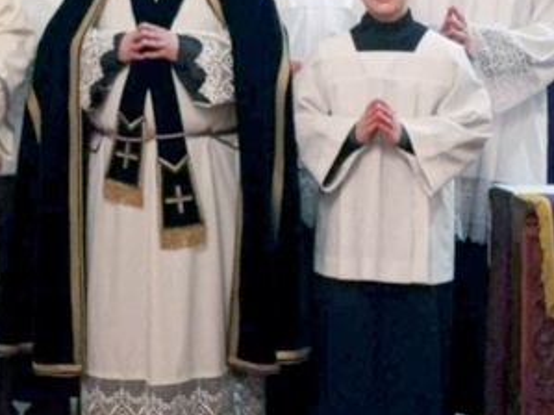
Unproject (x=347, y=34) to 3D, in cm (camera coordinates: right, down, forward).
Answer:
(18, -45, 392)

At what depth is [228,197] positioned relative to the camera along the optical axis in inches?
156

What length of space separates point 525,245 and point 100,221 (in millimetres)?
1115

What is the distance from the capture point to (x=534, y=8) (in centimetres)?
446

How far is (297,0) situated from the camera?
4.60 meters

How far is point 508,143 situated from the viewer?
4462 millimetres

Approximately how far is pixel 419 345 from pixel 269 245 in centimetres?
47

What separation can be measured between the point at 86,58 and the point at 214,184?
47cm

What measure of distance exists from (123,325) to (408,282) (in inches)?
29.4

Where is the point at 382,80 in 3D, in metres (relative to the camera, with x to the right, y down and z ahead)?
(0.27, -0.32, 3.85)

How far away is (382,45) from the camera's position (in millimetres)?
3863

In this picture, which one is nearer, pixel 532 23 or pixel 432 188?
pixel 432 188

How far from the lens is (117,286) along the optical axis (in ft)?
12.9

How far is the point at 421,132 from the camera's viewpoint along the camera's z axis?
3.75 metres

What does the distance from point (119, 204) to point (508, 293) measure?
3.52 ft

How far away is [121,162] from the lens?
390 cm

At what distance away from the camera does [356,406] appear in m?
3.82

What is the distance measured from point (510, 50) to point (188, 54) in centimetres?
100

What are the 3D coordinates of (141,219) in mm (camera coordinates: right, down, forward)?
(-351, 31, 3906)
